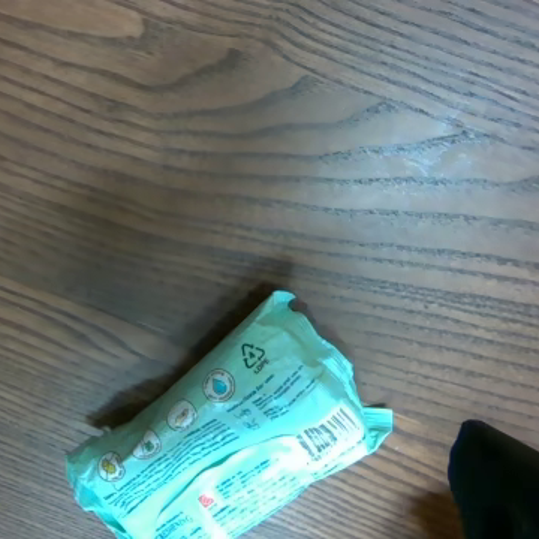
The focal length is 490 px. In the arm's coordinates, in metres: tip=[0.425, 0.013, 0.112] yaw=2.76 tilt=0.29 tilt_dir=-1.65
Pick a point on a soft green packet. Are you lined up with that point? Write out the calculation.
Soft green packet: pixel (234, 425)
Going straight down, the gripper lands at: (236, 300)
Offset right in the image ≈ 0.001 m
Offset up in the image ≈ -0.045 m
Image right, in the arm's axes = (cos(yaw), sin(yaw)) = (cos(2.76), sin(2.76)) = (-0.928, 0.372)
Image up, in the arm's axes = (-sin(yaw), cos(yaw)) = (-0.372, -0.928)
Move = offset right × image right + offset up × image up = 0.001 × (-0.928, 0.372) + (-0.045) × (-0.372, -0.928) = (0.016, 0.042) m
New position = tip + move = (0.425, 0.013) + (0.016, 0.042) = (0.441, 0.055) m
Length of the move = √(0.016² + 0.042²) = 0.045 m
Lined up (within 0.02 m)? 0.045 ≥ 0.02, so no
